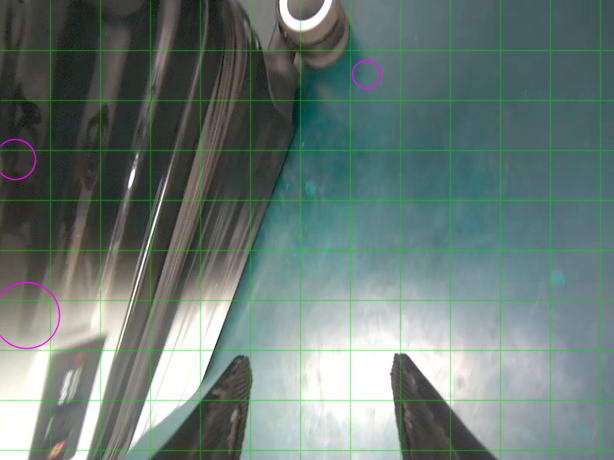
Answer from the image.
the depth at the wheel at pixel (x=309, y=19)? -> The z-distance from the camera to the wheel at pixel (x=309, y=19) is 0.21 m.
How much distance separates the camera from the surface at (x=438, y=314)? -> The z-distance from the camera to the surface at (x=438, y=314) is 0.22 m.
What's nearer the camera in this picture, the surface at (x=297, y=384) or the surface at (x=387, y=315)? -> Measured from the camera, the closer of the surface at (x=297, y=384) and the surface at (x=387, y=315) is the surface at (x=387, y=315).
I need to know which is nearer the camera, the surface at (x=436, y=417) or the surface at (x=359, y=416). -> Weighing the surface at (x=436, y=417) against the surface at (x=359, y=416) for camera distance, the nearer is the surface at (x=436, y=417).
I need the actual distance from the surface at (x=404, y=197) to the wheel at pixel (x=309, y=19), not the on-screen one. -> The vector from the surface at (x=404, y=197) to the wheel at pixel (x=309, y=19) has a length of 0.16 m.
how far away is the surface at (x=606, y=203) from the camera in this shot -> The distance between the camera and the surface at (x=606, y=203) comes out to 0.17 m.
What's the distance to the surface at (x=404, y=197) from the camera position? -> As far as I can tell, the surface at (x=404, y=197) is 0.23 m from the camera.
